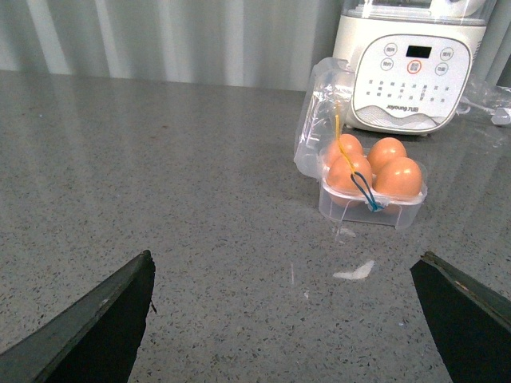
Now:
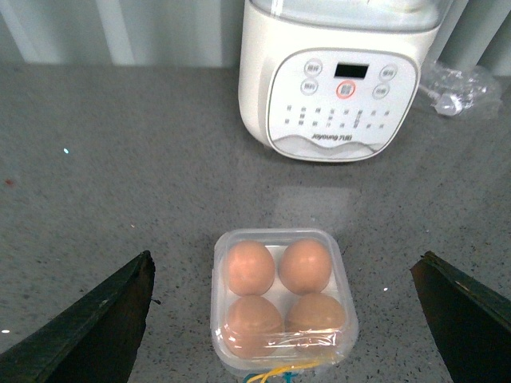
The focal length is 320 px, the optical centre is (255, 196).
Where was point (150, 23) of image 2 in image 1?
[260, 55]
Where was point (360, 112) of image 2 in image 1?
[425, 86]
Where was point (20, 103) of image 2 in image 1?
[166, 97]
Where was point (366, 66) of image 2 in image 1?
[429, 48]
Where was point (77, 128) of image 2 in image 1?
[205, 109]
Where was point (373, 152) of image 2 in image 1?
[436, 125]
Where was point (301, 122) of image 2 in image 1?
[379, 94]
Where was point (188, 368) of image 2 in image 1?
[297, 211]
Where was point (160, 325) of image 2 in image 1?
[275, 192]
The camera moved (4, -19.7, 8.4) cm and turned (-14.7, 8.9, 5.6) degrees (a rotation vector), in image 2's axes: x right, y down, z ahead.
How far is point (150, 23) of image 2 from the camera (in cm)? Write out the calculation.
In image 1: (260, 55)
Lens distortion: small
With the camera's turn undone = (260, 55) rotated by (14.7, -8.9, -5.6) degrees = (185, -59)
Parallax in y = -59 − 23 = -82 px
Pixels from centre = -59 − 196 = -255 px
Depth = (focal length × move down − pixels from centre × move ahead) ÷ parallax = (320 × (-19.7) − (-255) × 8.4) ÷ (-82) = (-6304 − (-2142)) ÷ (-82) = -4162 ÷ (-82) = 50.8 cm
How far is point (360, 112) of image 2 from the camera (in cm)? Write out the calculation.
In image 1: (425, 86)
Lens distortion: small
With the camera's turn undone = (425, 86) rotated by (14.7, -8.9, -5.6) degrees = (368, -21)
Parallax in y = -21 − 112 = -133 px
Pixels from centre = -21 − 196 = -217 px
Depth = (focal length × move down − pixels from centre × move ahead) ÷ parallax = (320 × (-19.7) − (-217) × 8.4) ÷ (-133) = (-6304 − (-1822.8)) ÷ (-133) = -4481.2 ÷ (-133) = 33.7 cm
